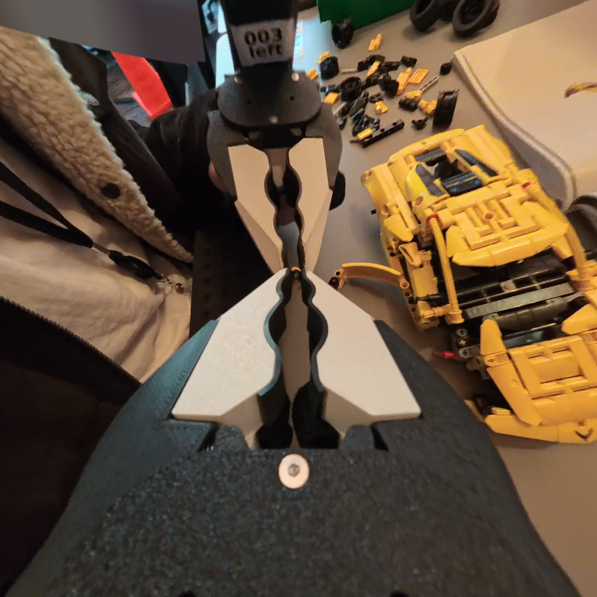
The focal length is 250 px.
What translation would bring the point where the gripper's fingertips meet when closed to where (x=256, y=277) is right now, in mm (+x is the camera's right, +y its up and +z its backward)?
(-46, 8, -126)

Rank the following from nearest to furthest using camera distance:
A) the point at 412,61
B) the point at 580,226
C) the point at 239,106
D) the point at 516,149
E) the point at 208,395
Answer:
1. the point at 208,395
2. the point at 239,106
3. the point at 580,226
4. the point at 516,149
5. the point at 412,61

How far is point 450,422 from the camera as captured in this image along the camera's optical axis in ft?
0.203

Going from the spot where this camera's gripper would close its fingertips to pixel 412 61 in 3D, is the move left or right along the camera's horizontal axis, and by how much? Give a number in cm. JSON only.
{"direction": "right", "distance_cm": 15.7}

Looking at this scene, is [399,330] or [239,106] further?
[399,330]

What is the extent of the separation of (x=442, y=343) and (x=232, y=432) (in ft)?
0.694

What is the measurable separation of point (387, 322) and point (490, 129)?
0.817 ft

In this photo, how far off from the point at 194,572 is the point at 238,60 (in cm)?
25.2

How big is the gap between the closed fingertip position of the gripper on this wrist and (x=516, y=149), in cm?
28.7

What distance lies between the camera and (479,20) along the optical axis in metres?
0.318

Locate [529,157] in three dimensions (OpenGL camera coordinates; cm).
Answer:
(22.8, 13.9, -24.7)

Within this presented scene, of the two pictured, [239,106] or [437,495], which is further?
[239,106]

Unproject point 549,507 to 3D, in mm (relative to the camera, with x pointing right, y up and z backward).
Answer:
(165, -137, -164)

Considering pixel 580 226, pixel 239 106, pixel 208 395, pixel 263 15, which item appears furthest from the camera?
pixel 580 226

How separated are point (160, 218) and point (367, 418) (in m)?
0.328

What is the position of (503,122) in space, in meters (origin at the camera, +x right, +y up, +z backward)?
(0.219, 0.189, -0.268)

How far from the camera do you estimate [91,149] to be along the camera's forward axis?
0.657ft

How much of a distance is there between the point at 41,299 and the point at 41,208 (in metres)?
0.073

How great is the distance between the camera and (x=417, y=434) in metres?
0.059

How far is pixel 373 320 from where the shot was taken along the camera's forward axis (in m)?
0.096

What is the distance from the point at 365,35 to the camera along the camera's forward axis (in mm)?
409

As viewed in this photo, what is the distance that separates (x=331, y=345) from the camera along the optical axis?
8.4 centimetres

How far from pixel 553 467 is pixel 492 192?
196mm

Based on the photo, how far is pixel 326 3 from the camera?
0.389m

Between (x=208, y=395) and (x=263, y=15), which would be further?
(x=263, y=15)

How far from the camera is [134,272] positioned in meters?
0.252

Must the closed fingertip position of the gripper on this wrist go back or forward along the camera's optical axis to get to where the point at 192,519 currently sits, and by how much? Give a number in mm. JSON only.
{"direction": "back", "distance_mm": 109}
